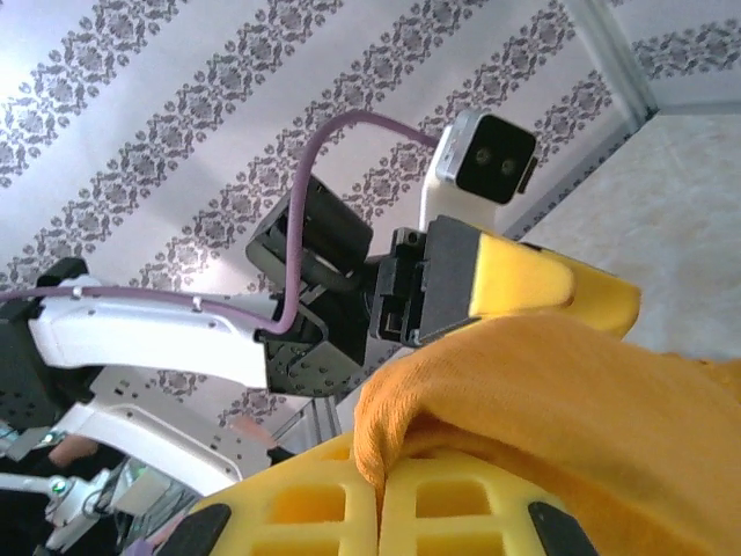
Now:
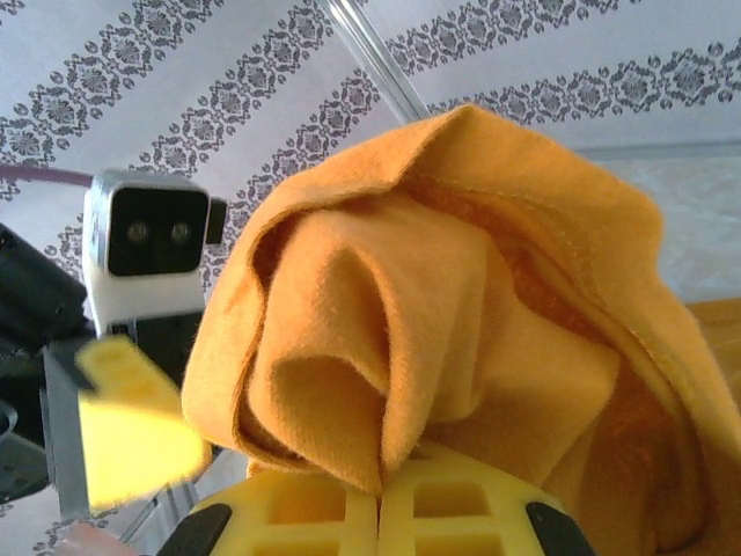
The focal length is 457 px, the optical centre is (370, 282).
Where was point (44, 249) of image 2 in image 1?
[236, 175]
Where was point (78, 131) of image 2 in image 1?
[272, 67]
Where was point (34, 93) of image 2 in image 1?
[241, 31]
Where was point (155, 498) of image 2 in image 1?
[302, 411]
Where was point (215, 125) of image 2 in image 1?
[395, 63]
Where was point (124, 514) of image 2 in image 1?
[275, 418]
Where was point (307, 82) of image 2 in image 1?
[494, 17]
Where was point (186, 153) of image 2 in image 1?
[364, 91]
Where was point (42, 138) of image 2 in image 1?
[243, 73]
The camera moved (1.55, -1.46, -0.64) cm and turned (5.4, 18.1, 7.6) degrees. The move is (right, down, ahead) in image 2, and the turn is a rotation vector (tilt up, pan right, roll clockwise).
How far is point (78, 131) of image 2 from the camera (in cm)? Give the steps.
In image 1: (272, 67)
Lens distortion: small
Corrected for the turn = (272, 67) rotated by (-5.4, -18.1, -7.6) degrees = (83, 118)
Shift in y = 118 − 131 = -13 px
Pixels from centre = 118 − 282 = -164 px
Depth = (focal length × move down − pixels from centre × move ahead) / shift = (457 × (-1.46) − (-164) × (-0.64)) / (-13) = (-667.22 − 104.96) / (-13) = -772.18 / (-13) = 59.4 cm
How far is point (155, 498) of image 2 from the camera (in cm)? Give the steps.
In image 1: (302, 411)
Lens distortion: small
Corrected for the turn = (302, 411) rotated by (-5.4, -18.1, -7.6) degrees = (161, 494)
Shift in x = 161 − 155 = 6 px, too small to triangulate
Depth by eye ≈ 74.7 cm
